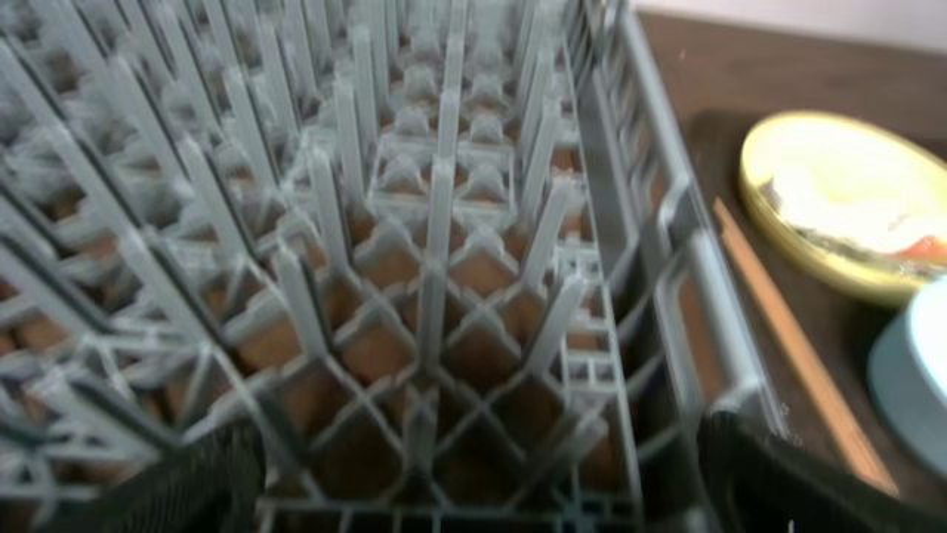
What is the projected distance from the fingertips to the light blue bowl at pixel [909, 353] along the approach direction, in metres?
~0.134m
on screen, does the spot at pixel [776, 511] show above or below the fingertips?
below
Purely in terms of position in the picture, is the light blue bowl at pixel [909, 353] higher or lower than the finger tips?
higher
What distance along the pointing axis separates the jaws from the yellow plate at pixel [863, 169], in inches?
~12.4in
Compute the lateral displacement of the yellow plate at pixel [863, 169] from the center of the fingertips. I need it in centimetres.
31.5cm to the right
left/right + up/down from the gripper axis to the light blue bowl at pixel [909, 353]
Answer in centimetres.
22.7cm to the right / 7.8cm down
